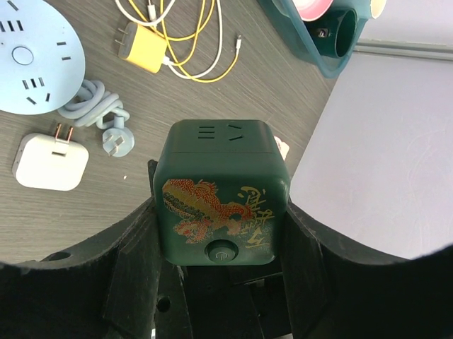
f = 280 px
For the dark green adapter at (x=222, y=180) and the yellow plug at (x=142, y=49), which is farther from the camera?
yellow plug

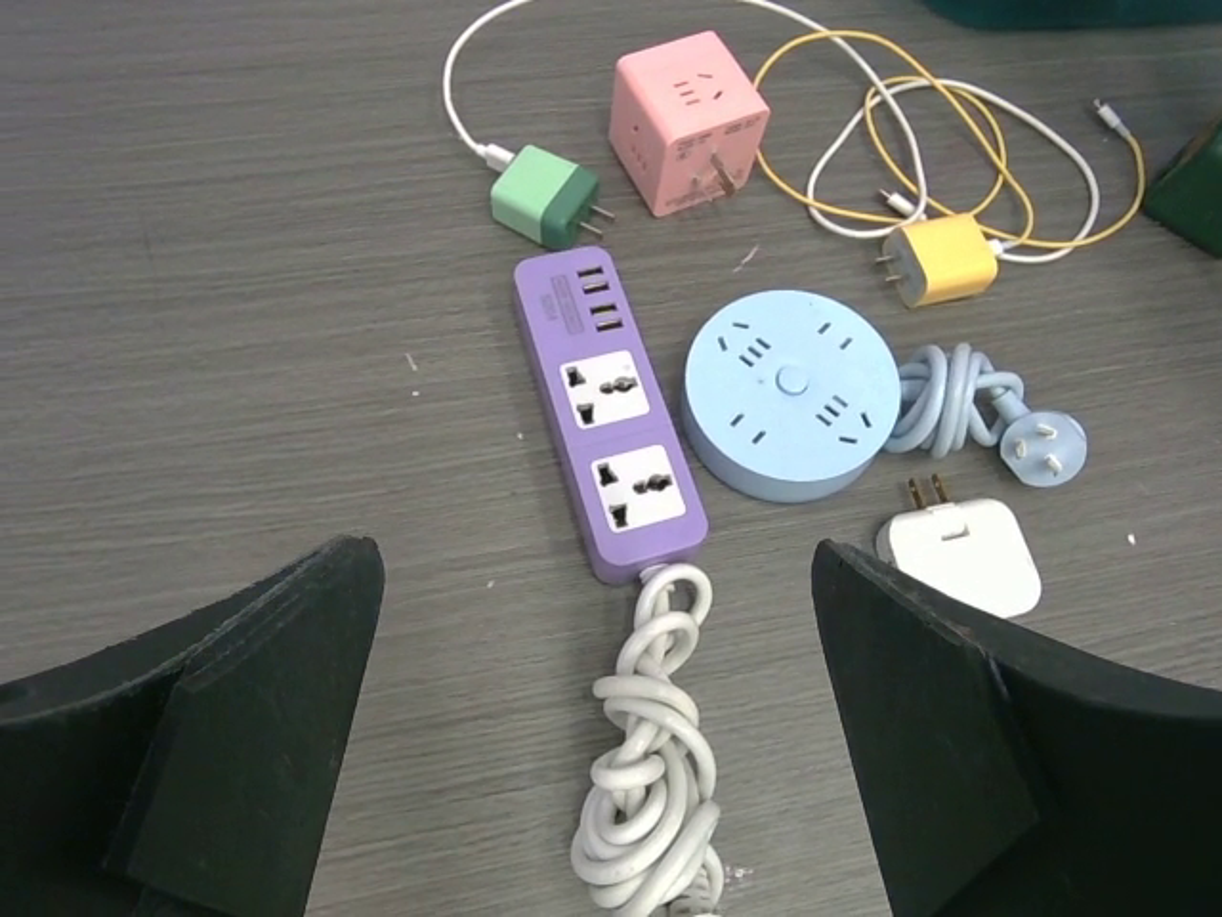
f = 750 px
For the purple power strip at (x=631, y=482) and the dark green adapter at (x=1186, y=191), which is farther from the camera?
dark green adapter

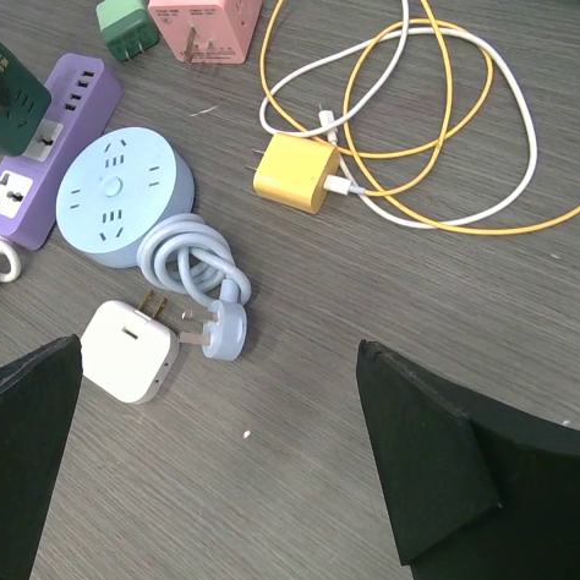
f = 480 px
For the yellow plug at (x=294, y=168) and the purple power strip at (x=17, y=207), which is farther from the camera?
purple power strip

